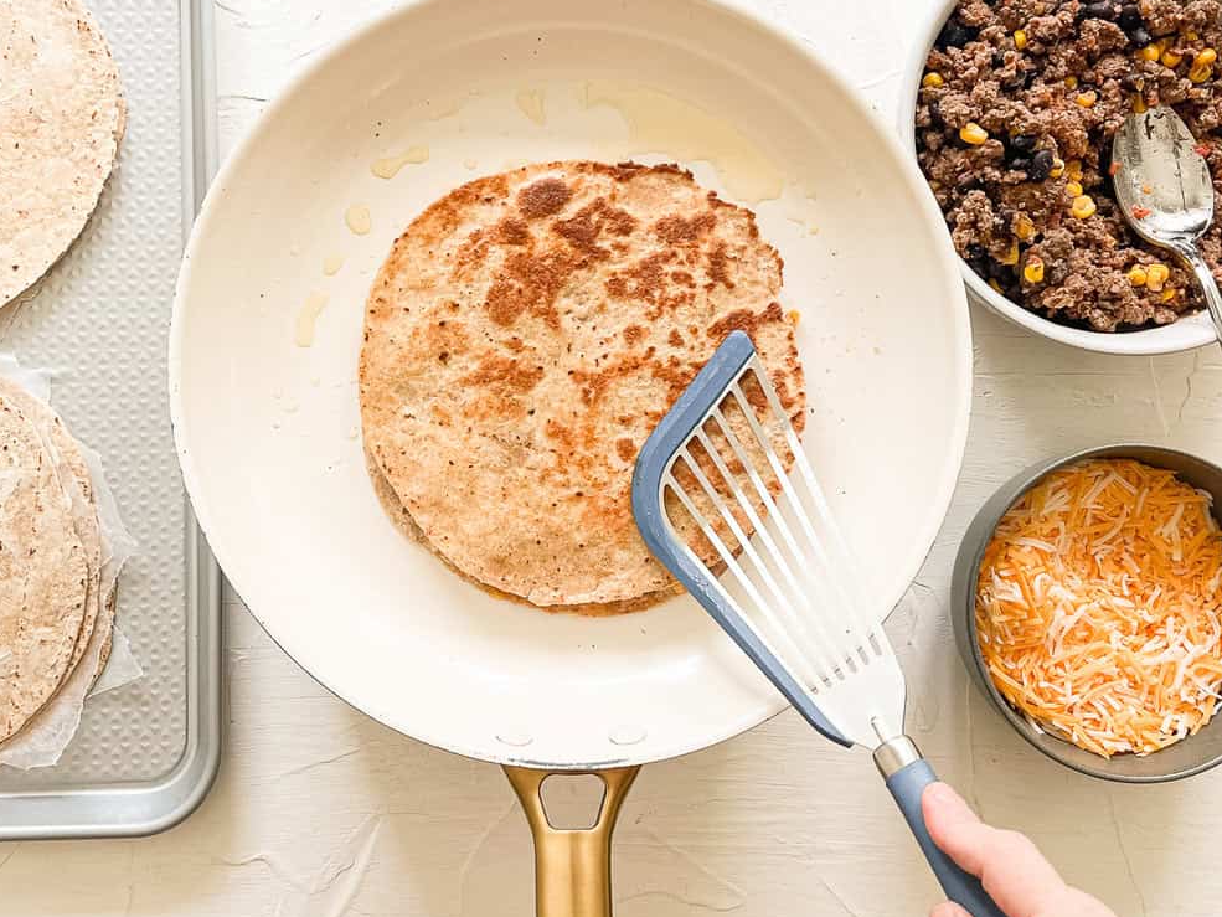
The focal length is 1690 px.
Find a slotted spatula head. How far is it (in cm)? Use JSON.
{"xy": [766, 549], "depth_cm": 66.9}
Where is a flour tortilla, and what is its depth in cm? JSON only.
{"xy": [556, 362], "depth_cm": 65.9}
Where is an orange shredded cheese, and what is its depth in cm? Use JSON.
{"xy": [1110, 607], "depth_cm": 68.1}
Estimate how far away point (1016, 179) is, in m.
0.671
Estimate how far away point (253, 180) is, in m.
0.652
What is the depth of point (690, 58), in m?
0.672
